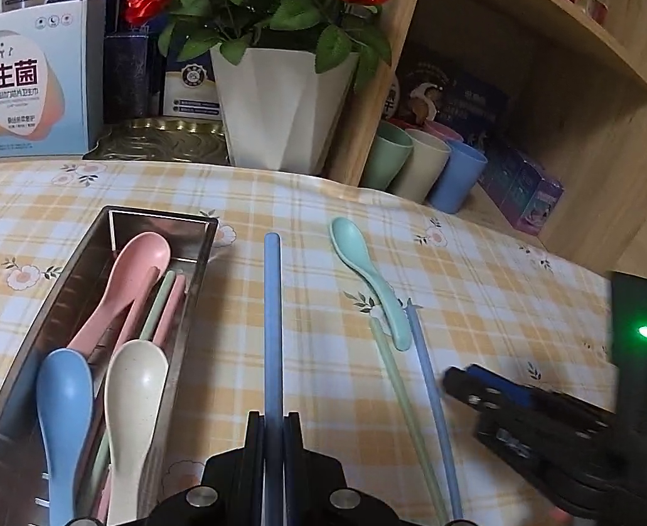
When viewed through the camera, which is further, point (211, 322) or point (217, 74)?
point (217, 74)

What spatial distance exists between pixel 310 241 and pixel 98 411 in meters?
0.253

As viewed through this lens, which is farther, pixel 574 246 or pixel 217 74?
pixel 574 246

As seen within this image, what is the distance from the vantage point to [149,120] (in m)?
0.575

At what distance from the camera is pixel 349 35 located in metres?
0.314

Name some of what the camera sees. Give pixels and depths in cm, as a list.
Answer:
- blue chopstick [272,333]: 14.2 cm
- steel tray [21,401]: 14.9 cm
- blue spoon [61,408]: 16.4 cm
- cream spoon [133,401]: 18.1 cm
- pink spoon [129,281]: 25.7 cm

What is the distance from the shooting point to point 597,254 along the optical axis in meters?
0.563

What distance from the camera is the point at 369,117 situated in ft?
1.333

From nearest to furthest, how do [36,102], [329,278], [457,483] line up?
[457,483]
[329,278]
[36,102]

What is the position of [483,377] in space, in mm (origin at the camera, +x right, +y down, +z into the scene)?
(114, 75, 245)

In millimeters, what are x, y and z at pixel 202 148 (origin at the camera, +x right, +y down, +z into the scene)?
(-176, -177, 545)

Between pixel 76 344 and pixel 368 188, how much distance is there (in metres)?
0.370

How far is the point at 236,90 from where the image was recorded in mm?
393

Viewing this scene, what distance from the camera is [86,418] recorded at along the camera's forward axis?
166 millimetres

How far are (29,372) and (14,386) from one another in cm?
1.6

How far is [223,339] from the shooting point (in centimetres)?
25.8

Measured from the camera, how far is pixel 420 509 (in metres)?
0.196

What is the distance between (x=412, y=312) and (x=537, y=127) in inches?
23.46
